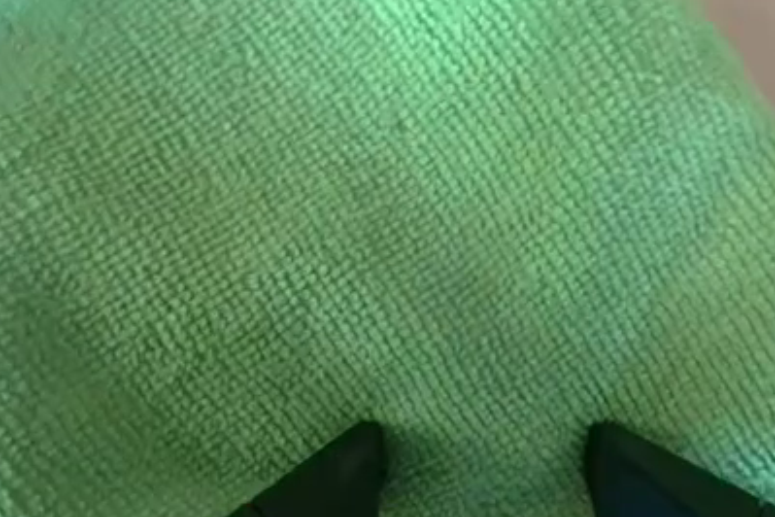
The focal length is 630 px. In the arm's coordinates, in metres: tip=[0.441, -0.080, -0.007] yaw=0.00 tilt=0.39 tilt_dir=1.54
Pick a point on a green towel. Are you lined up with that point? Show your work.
Green towel: at (224, 220)
Spot straight below the gripper: (496, 455)
Gap right in the picture ~ -0.046 m
Gap up in the picture ~ 0.040 m
Picture right, in the arm's axes = (cos(yaw), sin(yaw)) = (cos(0.00), sin(0.00)) = (1.000, 0.000)
Picture up, in the arm's axes = (-sin(yaw), cos(yaw)) = (0.000, 1.000)
Move = gap right * picture right + gap up * picture up = -0.046 * (1.000, 0.000) + 0.040 * (0.000, 1.000) = (-0.046, 0.040) m
New position = tip + move = (0.441, -0.080) + (-0.046, 0.040) = (0.395, -0.040) m
Length of the move = sqrt((-0.046)**2 + 0.040**2) = 0.061 m
Lined up (within 0.02 m)? 0.061 >= 0.02, so no
